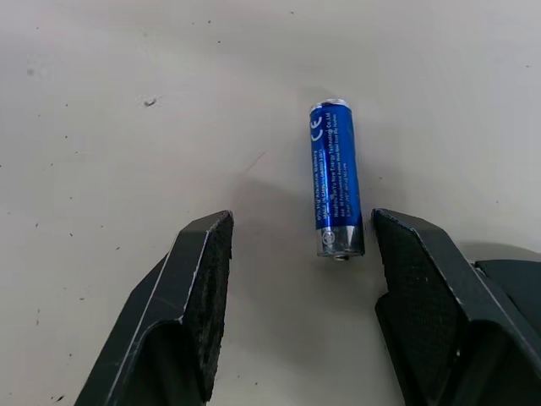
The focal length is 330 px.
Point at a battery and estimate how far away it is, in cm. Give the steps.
Position in the image: (336, 199)
Edges: (329, 99), (341, 259)
Span in the image = sqrt((341 - 329)^2 + (259 - 99)^2) = 160 px
Physical span: about 5.1 cm
Depth = focal length * physical span / span in the image = 330 * 5.1 / 160 = 10.5 cm
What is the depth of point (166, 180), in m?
0.113
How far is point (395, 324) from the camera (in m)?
0.094
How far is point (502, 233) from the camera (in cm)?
10.3
